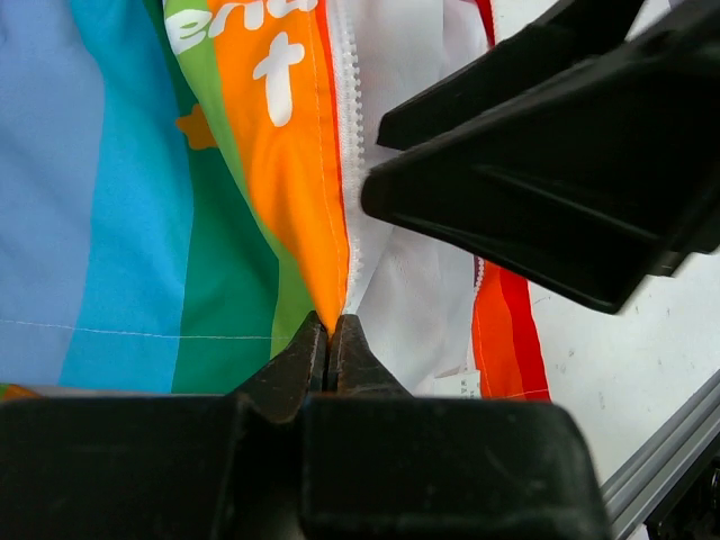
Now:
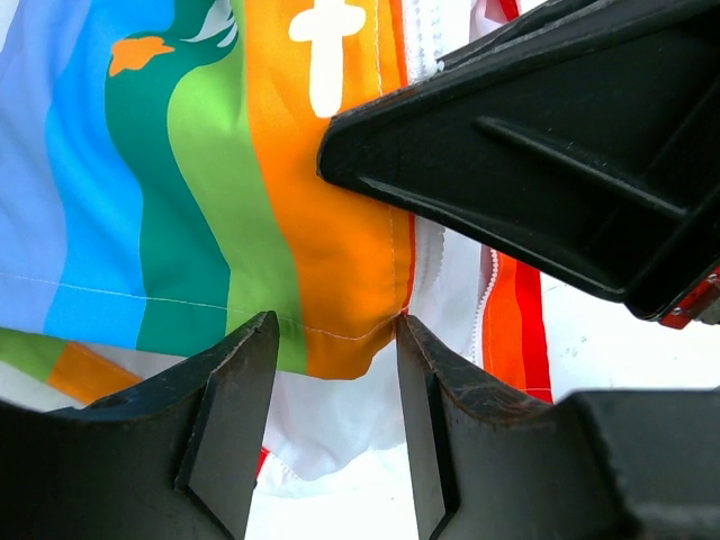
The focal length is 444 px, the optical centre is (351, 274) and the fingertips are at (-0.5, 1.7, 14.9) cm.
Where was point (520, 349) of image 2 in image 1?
[513, 352]
